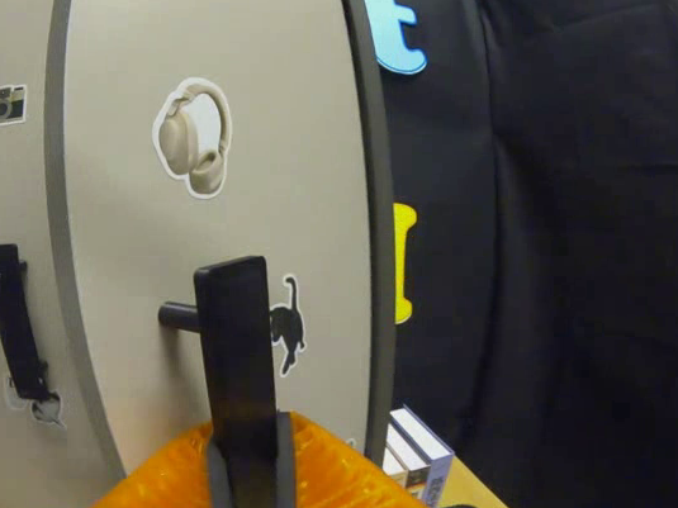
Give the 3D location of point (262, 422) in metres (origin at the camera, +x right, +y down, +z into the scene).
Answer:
(-0.021, 0.060, 0.115)

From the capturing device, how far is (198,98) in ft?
0.455

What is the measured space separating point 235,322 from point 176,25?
129 mm

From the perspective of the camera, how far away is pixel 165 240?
13.0 centimetres

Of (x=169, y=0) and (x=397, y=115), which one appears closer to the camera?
(x=169, y=0)

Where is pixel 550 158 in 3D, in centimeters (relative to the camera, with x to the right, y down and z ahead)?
(51.0, -23.8, 84.0)

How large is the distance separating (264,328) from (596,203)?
0.871 meters

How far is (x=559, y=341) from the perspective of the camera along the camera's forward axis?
2.802 ft

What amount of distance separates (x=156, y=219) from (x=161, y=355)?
0.054 m

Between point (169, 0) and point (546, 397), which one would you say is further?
point (546, 397)

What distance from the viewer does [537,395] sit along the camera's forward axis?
89.6 cm

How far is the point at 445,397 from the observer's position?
1019mm

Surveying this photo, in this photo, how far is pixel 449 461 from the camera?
44.6 cm

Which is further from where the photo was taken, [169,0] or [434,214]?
[434,214]

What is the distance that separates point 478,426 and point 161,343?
3.813 feet

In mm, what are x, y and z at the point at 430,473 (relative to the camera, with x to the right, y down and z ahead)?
(131, 310, 435)

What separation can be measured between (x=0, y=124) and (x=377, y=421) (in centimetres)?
35.4

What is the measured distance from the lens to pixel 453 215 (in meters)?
0.945

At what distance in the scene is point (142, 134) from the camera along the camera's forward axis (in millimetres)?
119

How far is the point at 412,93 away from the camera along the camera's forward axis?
2.853 feet

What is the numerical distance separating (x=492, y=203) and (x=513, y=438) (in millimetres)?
717
